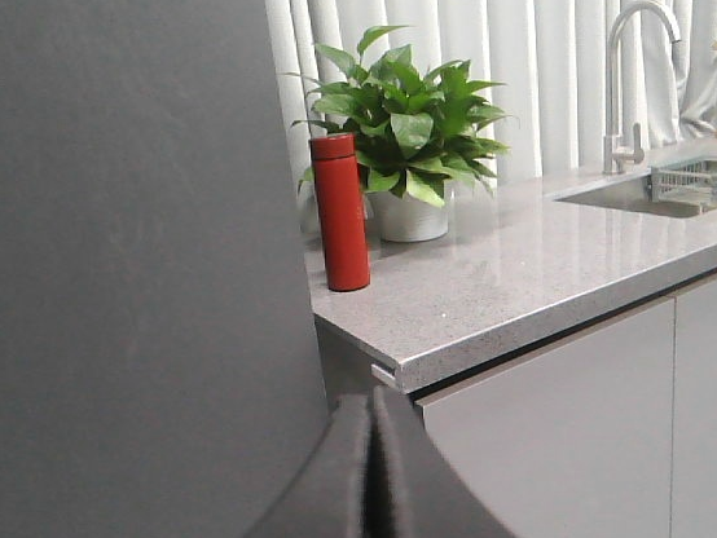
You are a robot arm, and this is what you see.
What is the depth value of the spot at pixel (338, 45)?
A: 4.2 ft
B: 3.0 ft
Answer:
A: 4.2 ft
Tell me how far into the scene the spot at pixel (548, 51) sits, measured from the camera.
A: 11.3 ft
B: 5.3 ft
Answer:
B: 5.3 ft
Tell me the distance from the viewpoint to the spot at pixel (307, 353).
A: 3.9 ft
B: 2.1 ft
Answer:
B: 2.1 ft
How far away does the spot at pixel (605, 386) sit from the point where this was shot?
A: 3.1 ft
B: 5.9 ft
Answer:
A: 3.1 ft
